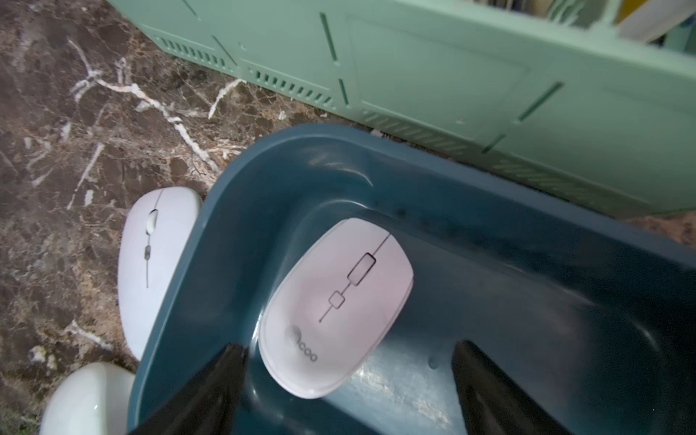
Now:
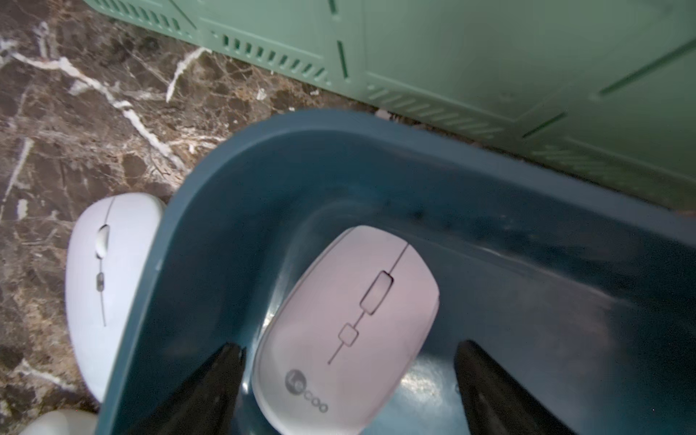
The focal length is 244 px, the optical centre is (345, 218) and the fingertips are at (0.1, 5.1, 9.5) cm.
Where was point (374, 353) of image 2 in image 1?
[357, 315]
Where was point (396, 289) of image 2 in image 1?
[377, 267]
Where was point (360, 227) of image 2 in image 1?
[352, 219]
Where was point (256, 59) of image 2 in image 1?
[280, 88]
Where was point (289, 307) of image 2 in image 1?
[291, 276]
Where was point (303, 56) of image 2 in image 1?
[315, 88]
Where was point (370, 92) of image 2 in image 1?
[365, 116]
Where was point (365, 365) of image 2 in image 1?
[349, 325]
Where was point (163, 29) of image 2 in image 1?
[211, 64]
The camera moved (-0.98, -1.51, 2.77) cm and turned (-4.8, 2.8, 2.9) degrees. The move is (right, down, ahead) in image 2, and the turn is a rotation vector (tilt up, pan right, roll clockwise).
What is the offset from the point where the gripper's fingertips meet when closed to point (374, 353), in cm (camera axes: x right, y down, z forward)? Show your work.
In image 1: (357, 315)
Lens distortion: small
Without the rotation = (357, 315) rotated by (4.8, -2.8, -2.9) degrees = (349, 292)
Disparity in y = 292 - 353 = -61 px
Pixels from centre = 292 - 218 = 74 px
Depth = (focal length · move down - pixels from centre · move ahead) / disparity = (244 · (-1.51) - 74 · 2.77) / (-61) = (-368.44 - 204.98) / (-61) = -573.42 / (-61) = 9.4 cm
Right of the camera ≈ 1.1 cm
Down from the camera ≈ 4.8 cm
From the fingertips = (right, down, depth) - fingertips = (1.1, 4.8, 9.4) - (0.1, 5.1, 9.5) = (1.0, -0.3, -0.1) cm
Between the fingers? yes
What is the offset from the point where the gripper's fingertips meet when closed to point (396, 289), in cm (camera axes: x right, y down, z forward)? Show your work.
In image 1: (377, 267)
Lens distortion: small
Without the rotation = (377, 267) rotated by (4.8, -2.8, -2.9) degrees = (366, 244)
Disparity in y = 244 - 289 = -45 px
Pixels from centre = 244 - 218 = 26 px
Depth = (focal length · move down - pixels from centre · move ahead) / disparity = (244 · (-1.51) - 26 · 2.77) / (-45) = (-368.44 - 72.02) / (-45) = -440.46 / (-45) = 9.8 cm
Right of the camera ≈ 2.0 cm
Down from the camera ≈ 2.7 cm
From the fingertips = (right, down, depth) - fingertips = (2.0, 2.7, 9.8) - (0.1, 5.1, 9.5) = (1.9, -2.4, 0.3) cm
Between the fingers? no
